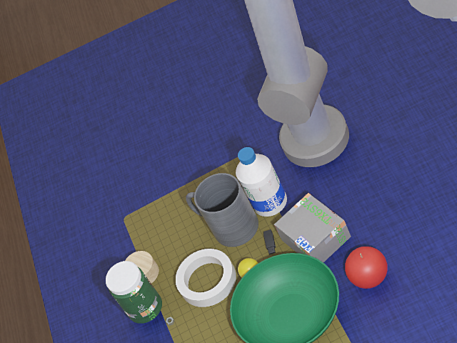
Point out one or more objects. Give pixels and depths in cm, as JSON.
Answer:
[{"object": "bowl", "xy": [285, 300], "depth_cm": 199.1}]

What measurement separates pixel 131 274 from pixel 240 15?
72.8 cm

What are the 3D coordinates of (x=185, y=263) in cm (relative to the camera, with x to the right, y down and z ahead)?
(-7.9, 16.8, 208.2)

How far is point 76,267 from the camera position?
2190 mm

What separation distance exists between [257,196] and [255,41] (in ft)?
1.514

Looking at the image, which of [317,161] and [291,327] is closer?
[291,327]

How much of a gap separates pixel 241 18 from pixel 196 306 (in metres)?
0.709

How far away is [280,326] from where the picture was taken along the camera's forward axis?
6.437 feet

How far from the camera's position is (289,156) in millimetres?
2158

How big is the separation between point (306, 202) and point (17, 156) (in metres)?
0.708

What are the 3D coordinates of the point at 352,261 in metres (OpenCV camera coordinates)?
(0.210, 0.152, 1.925)

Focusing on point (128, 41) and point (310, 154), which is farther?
point (128, 41)

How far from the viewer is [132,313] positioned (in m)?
2.029

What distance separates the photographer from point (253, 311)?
1.989 metres

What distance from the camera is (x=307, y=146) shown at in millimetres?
2141

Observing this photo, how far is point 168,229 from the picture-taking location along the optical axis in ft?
7.133

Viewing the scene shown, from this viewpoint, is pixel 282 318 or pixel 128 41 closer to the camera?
pixel 282 318

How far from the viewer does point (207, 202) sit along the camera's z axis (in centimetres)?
209.9
